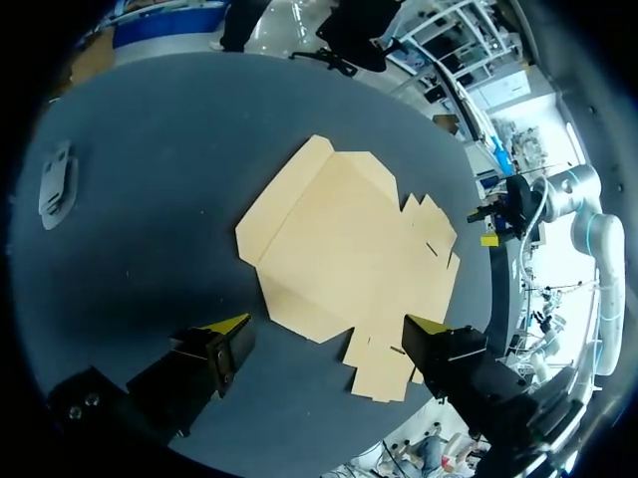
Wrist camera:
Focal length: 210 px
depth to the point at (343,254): 0.258 meters.
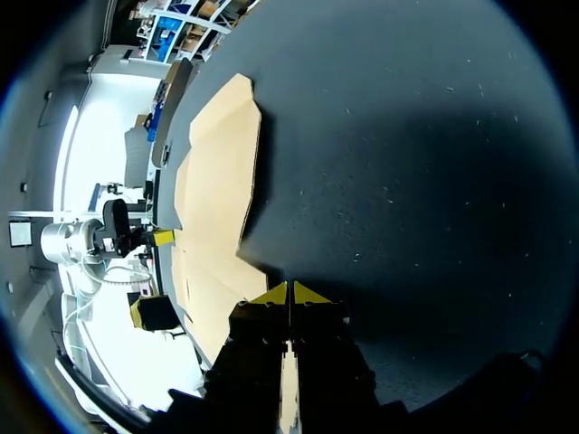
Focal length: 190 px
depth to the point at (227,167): 0.166 meters.
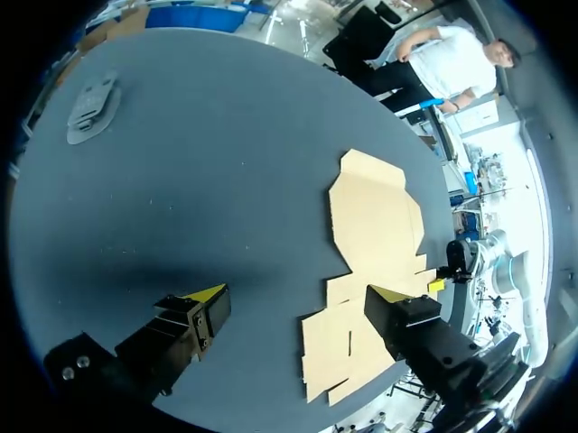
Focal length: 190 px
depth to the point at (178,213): 0.150 meters.
